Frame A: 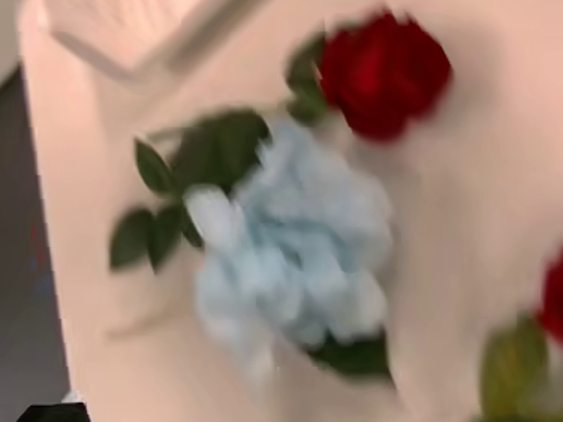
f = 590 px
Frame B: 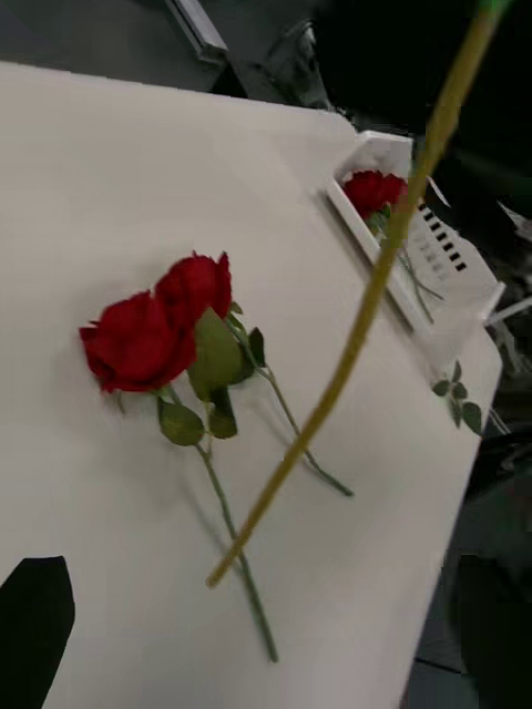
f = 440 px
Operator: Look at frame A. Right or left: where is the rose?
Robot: Right
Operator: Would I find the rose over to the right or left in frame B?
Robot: Left
